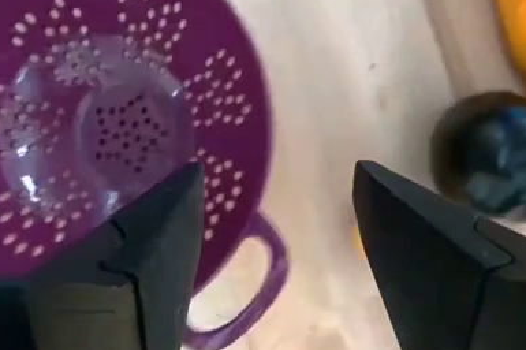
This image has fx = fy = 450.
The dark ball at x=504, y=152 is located 11.3cm from the end effector's fingertips.
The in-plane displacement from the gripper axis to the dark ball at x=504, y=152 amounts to 9.1cm right and 2.1cm down.
